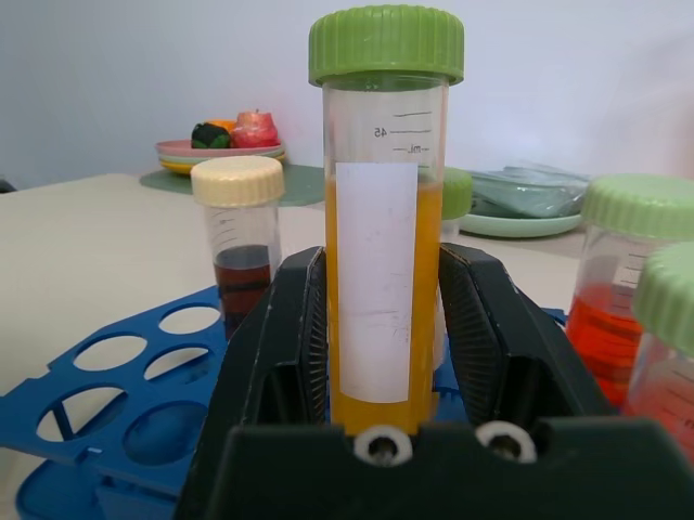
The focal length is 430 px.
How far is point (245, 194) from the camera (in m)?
0.148
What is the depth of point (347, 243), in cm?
9.6
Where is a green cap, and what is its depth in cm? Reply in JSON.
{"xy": [403, 38], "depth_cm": 7.8}
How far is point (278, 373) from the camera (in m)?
0.063
